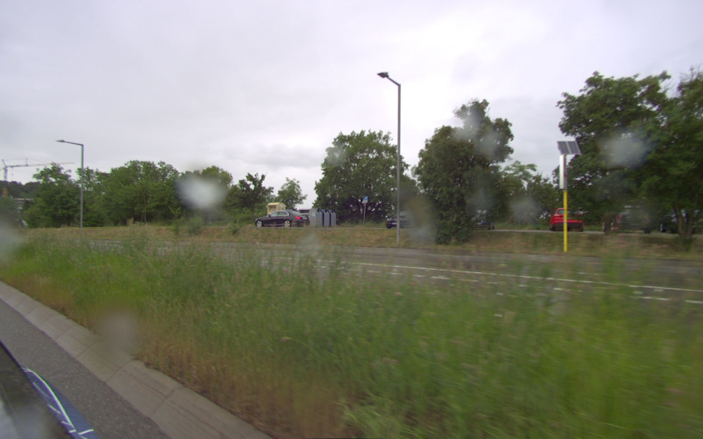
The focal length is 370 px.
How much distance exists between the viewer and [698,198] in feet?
42.9

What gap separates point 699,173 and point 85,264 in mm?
18459

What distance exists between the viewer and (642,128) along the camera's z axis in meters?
12.2

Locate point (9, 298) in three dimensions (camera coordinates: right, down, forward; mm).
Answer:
(-6712, 1554, 7289)

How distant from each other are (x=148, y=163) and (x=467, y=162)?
71.0 m

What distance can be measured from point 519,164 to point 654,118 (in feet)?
59.7

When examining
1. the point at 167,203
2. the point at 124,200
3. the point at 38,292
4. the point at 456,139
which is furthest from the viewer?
the point at 124,200

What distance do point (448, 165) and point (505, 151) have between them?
9.35 ft

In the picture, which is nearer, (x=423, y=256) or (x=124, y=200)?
(x=423, y=256)

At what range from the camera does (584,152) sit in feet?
47.8

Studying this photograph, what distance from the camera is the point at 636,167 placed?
1312cm

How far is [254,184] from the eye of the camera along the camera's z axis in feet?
118

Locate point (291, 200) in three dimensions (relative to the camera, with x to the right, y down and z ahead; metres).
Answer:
(-6.02, -1.90, 40.49)

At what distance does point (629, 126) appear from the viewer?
13.5 m

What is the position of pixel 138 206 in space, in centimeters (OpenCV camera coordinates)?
(-2851, -160, 5023)

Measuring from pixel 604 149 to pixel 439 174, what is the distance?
6.57 meters

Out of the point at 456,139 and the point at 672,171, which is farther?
the point at 456,139

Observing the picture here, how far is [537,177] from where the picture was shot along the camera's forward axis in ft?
103

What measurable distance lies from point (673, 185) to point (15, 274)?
19.4 meters

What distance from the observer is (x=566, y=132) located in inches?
642

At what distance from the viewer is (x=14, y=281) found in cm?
841

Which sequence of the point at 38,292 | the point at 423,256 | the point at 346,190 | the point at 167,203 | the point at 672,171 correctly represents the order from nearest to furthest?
the point at 423,256 → the point at 38,292 → the point at 672,171 → the point at 346,190 → the point at 167,203

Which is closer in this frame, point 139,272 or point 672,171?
point 139,272
